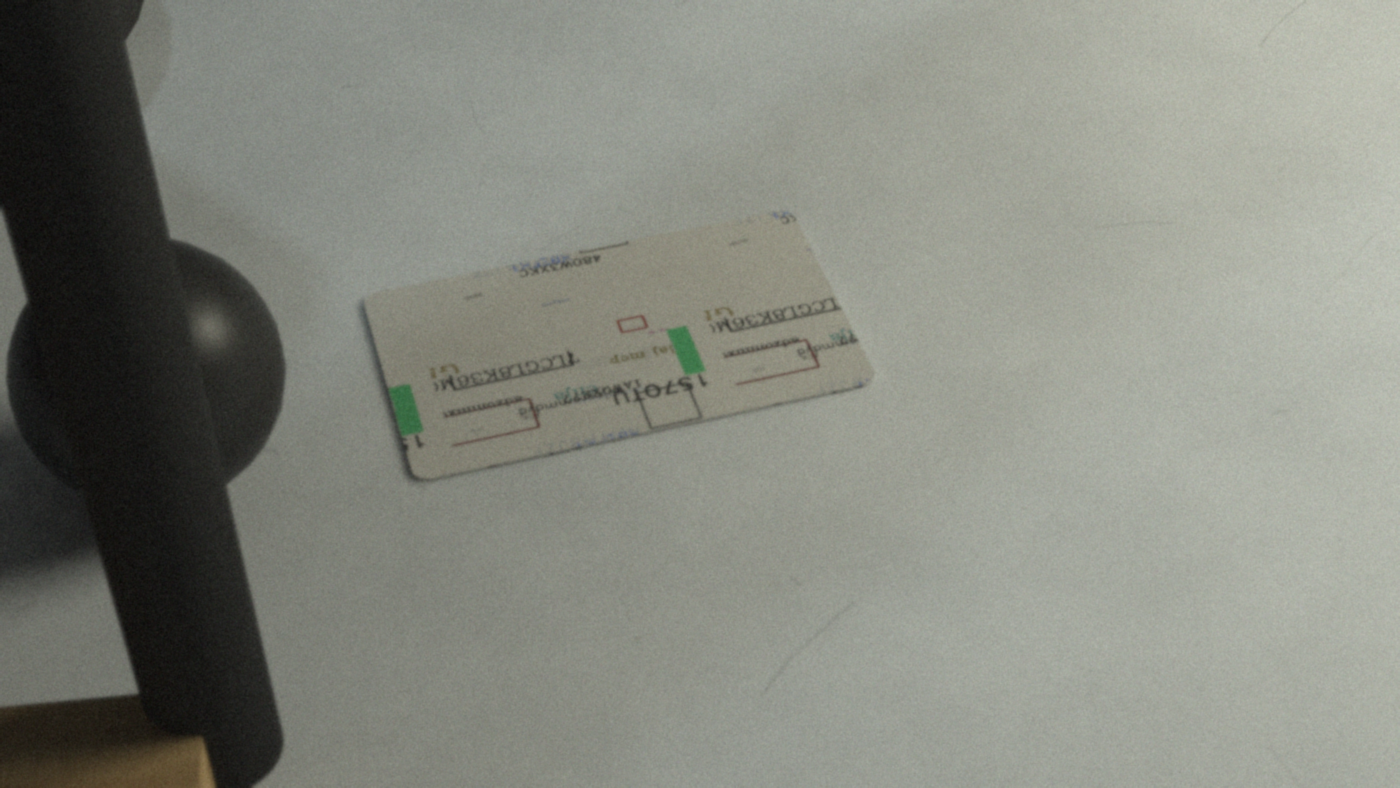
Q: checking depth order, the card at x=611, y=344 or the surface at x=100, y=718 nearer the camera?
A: the surface at x=100, y=718
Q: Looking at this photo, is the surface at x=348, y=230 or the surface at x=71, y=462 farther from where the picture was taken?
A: the surface at x=348, y=230
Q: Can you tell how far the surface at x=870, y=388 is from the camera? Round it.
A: approximately 18 in
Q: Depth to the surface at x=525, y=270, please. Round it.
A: approximately 19 in
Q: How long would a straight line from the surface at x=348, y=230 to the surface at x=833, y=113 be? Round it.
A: approximately 4 in
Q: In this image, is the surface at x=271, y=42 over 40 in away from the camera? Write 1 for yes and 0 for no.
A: 0
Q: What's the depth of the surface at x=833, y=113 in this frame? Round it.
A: approximately 20 in
